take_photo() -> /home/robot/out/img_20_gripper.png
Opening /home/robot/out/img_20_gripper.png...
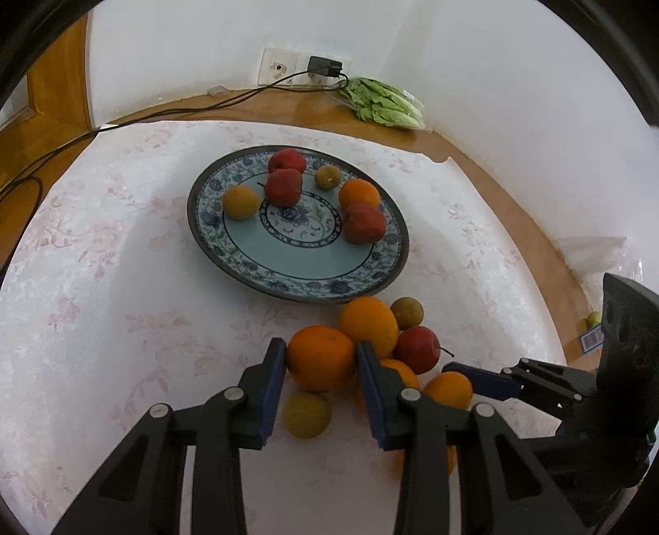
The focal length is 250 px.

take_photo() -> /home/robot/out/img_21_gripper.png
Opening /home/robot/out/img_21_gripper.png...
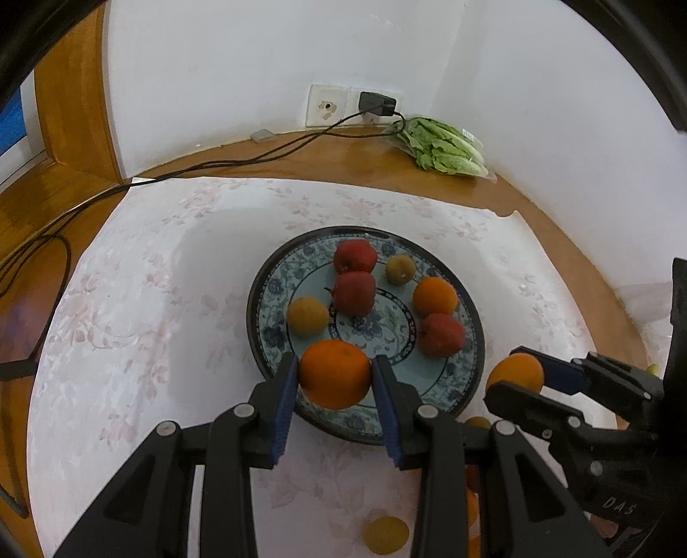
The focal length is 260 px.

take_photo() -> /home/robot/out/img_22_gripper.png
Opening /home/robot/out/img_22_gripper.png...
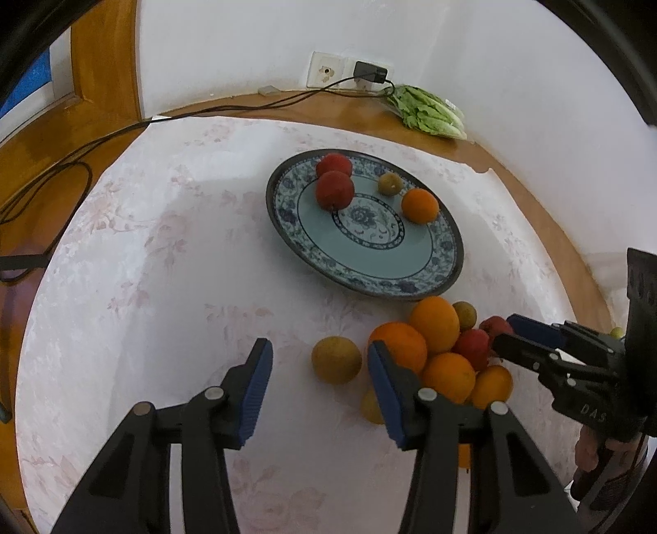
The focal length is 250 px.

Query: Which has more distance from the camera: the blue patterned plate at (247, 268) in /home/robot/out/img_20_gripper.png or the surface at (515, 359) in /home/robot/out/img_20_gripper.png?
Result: the surface at (515, 359) in /home/robot/out/img_20_gripper.png
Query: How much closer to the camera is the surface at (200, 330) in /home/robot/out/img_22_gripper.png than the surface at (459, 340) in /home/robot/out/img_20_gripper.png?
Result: 4.8 centimeters
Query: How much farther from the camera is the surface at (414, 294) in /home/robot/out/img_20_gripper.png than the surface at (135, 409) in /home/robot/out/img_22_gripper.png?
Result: 13.2 centimeters
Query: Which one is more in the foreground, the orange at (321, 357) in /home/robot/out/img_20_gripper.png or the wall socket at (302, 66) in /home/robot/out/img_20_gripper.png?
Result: the orange
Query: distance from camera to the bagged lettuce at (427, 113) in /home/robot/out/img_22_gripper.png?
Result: 39.8 centimeters
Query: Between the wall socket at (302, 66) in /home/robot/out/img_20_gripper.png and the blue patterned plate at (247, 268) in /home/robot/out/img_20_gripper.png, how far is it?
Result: 53.6 centimeters
